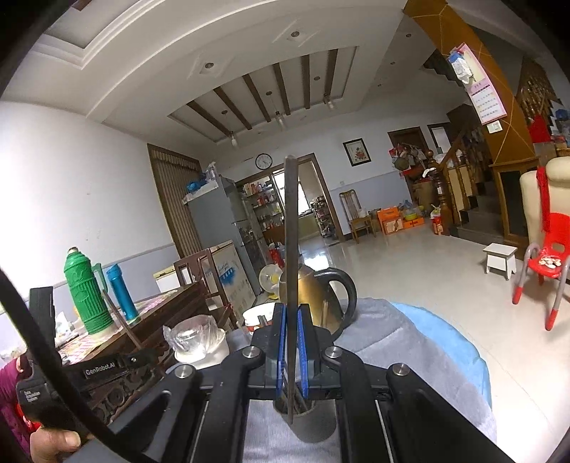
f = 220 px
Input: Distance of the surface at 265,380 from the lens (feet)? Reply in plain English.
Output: Looks like 0.2 ft.
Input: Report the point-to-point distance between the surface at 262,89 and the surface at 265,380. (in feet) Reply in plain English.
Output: Straight line: 11.3 ft.
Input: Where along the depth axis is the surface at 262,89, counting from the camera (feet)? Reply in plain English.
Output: Somewhere near 8.3 ft.
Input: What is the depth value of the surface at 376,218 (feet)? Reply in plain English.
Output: Around 14.0 ft.
